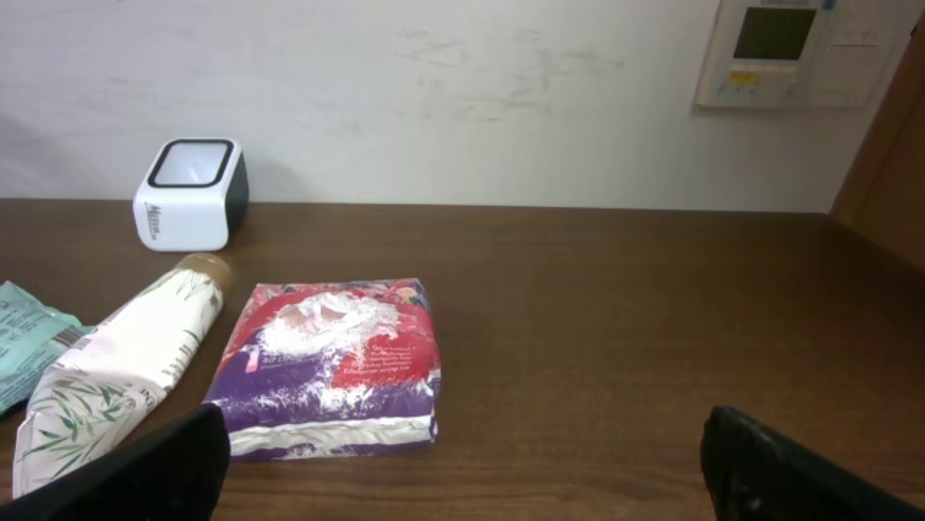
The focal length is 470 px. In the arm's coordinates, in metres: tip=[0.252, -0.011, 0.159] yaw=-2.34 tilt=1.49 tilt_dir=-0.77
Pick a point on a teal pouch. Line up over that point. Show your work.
Teal pouch: at (39, 330)
Spot straight below the gripper: below the image
Offset right in the image ≈ -0.282 m
Offset up in the image ≈ 0.183 m
Image right, in the arm's axes = (cos(yaw), sin(yaw)) = (cos(-2.34), sin(-2.34)) = (-0.696, -0.718)
Image up, in the arm's axes = (-sin(yaw), cos(yaw)) = (0.718, -0.696)
Move = offset right × image right + offset up × image up = -0.282 × (-0.696, -0.718) + 0.183 × (0.718, -0.696) = (0.328, 0.075) m
New position = tip + move = (0.252, -0.011) + (0.328, 0.075) = (0.580, 0.064) m
Length of the move = √(0.328² + 0.075²) = 0.336 m
Already lined up (within 0.02 m)? 0.336 ≥ 0.02, so no
